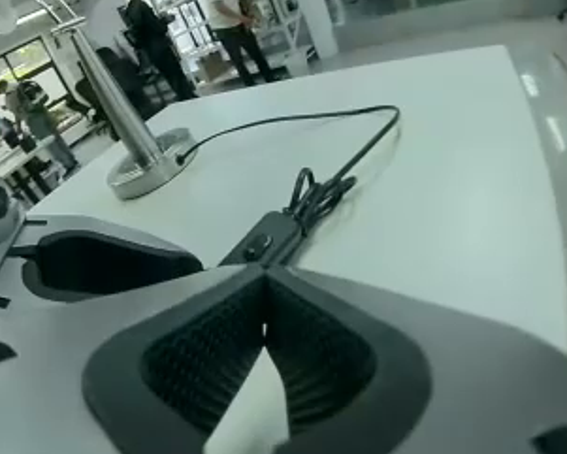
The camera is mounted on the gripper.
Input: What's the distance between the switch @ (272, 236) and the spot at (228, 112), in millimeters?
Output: roughly 384 mm
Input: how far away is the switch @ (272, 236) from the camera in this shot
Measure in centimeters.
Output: About 17.3 cm.
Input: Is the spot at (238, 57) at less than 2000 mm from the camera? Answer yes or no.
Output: No
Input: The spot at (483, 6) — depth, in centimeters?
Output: That's 200.5 cm.
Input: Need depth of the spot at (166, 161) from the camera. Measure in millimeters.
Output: Roughly 352 mm from the viewpoint.
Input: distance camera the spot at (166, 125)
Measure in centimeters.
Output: 58.5 cm or so.
